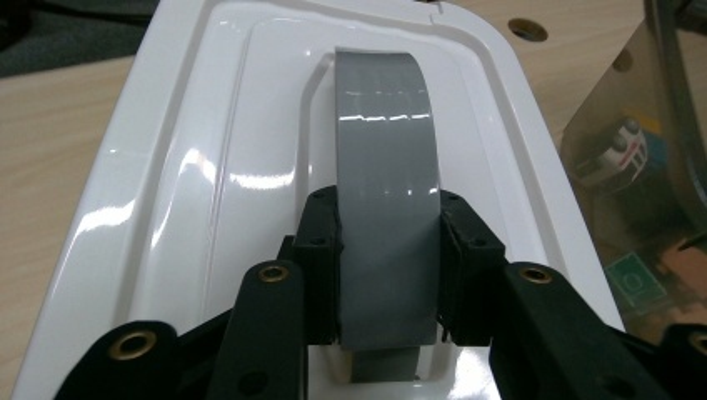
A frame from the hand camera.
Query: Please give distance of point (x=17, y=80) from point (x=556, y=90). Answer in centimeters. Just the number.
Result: 49.8
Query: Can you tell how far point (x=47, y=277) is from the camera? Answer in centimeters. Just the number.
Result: 21.6
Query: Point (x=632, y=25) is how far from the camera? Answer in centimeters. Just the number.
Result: 48.2
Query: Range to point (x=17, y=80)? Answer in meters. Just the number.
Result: 0.295
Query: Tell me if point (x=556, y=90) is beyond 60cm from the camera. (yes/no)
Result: No
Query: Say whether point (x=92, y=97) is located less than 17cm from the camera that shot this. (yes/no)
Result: No
